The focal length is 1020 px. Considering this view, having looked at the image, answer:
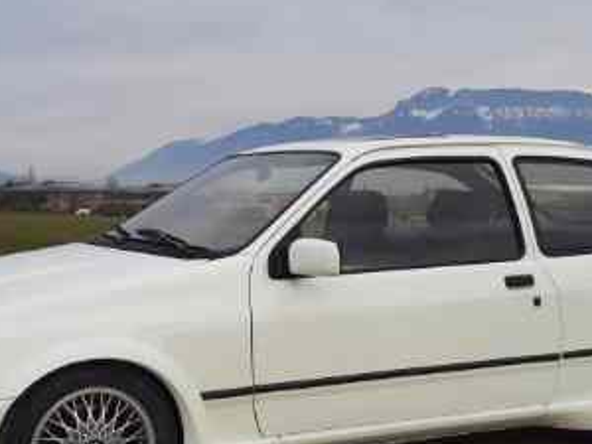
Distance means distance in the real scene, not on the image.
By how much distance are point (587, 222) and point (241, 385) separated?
2058 millimetres

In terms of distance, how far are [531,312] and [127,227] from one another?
1962 millimetres

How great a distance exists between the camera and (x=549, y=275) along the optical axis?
485 centimetres

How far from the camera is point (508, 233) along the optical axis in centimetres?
486

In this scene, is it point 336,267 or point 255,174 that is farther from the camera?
point 255,174

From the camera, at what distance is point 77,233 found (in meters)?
39.8

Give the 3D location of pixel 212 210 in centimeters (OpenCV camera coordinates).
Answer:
(-40, -6, 478)

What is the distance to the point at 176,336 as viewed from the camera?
3.97 meters

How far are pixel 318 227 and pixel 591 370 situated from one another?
156 centimetres

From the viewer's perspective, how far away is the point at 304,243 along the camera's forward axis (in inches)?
162

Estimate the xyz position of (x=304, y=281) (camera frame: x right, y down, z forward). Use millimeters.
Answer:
(34, 246, 4248)

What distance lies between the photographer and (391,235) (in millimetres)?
4566

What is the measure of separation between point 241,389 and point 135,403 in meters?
0.44

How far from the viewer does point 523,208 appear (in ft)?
16.2

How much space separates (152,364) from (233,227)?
0.82 metres

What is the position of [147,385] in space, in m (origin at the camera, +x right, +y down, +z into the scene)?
(-0.58, 0.64, 3.96)

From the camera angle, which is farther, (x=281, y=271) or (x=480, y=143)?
(x=480, y=143)

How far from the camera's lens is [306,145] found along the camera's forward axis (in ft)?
16.5

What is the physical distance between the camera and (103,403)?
3.89 metres

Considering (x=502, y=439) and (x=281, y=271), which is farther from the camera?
(x=502, y=439)

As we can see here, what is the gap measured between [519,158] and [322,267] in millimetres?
1505
